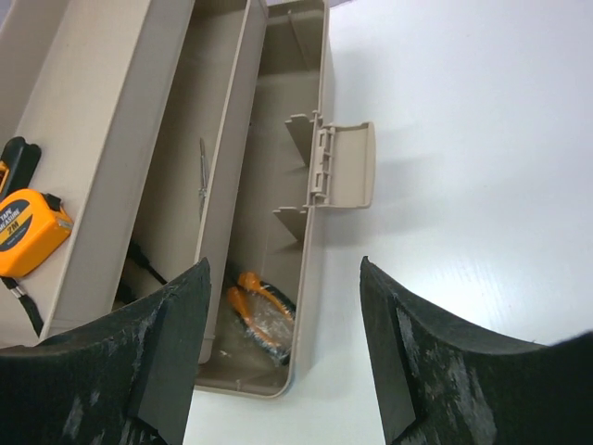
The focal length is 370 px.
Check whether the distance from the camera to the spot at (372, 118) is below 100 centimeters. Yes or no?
Yes
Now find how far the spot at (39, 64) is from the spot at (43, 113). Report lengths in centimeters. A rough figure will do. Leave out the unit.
6
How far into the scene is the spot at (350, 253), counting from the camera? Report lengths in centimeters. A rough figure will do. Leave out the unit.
42
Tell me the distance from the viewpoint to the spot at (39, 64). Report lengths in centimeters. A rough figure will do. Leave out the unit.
36
